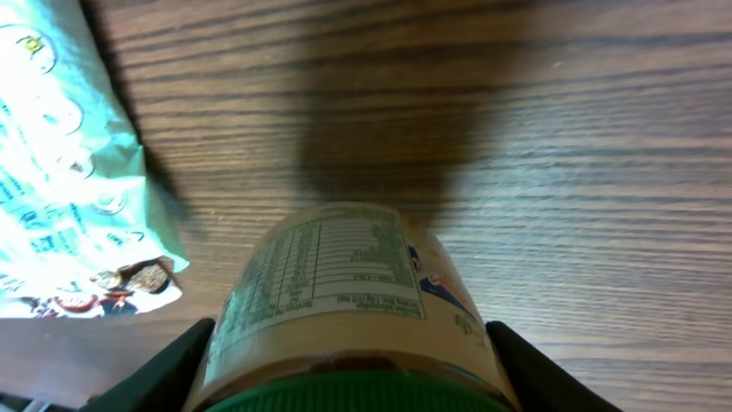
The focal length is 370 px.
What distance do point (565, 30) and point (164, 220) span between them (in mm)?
149

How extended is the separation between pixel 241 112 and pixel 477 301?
0.12 metres

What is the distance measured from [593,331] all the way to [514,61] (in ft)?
0.39

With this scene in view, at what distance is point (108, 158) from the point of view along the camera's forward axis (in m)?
0.13

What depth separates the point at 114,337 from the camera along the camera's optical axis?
0.28 metres

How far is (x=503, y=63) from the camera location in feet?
0.31

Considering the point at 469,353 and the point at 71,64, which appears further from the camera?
the point at 71,64

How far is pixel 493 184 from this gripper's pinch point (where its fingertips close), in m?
0.06

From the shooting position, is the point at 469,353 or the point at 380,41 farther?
the point at 380,41

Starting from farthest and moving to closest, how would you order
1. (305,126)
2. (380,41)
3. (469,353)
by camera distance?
(305,126)
(380,41)
(469,353)

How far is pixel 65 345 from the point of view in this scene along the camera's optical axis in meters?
0.32

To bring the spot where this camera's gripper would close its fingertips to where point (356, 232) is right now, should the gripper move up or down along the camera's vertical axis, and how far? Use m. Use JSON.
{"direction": "up", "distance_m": 0.028}

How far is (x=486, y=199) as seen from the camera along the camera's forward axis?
4.76 inches

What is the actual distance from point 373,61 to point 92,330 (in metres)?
0.31

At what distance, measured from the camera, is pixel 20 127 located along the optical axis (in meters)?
0.11

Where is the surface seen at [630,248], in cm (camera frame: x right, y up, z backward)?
(8.7, -1.4, -12.0)

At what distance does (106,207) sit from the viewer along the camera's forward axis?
0.429ft

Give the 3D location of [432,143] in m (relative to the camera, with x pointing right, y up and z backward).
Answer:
(0.021, 0.018, -0.113)

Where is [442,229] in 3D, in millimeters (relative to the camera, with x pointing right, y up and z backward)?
(28, -9, -133)

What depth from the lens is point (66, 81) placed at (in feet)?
0.34

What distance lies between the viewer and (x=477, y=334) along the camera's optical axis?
0.07 metres

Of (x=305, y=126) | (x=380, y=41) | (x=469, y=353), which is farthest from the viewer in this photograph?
(x=305, y=126)

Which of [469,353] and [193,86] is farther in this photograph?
[193,86]

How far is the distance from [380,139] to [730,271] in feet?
0.39

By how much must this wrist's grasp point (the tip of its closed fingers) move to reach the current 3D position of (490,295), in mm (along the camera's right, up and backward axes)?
(52, -2, -55)

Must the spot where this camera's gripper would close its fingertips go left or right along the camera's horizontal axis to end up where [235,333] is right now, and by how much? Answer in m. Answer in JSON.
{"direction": "left", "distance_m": 0.025}

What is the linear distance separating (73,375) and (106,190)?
370mm
